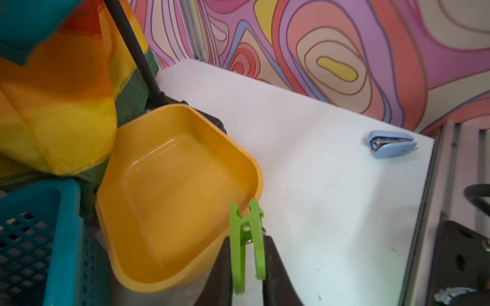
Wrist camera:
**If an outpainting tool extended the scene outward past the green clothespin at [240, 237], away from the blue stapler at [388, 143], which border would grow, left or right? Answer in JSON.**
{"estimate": "left"}

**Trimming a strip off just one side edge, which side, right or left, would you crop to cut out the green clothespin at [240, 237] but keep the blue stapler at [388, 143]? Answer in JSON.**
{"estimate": "left"}

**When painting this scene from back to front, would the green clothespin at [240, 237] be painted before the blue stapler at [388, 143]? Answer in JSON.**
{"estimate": "no"}

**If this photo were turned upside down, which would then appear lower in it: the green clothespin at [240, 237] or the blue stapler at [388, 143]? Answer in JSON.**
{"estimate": "the blue stapler"}

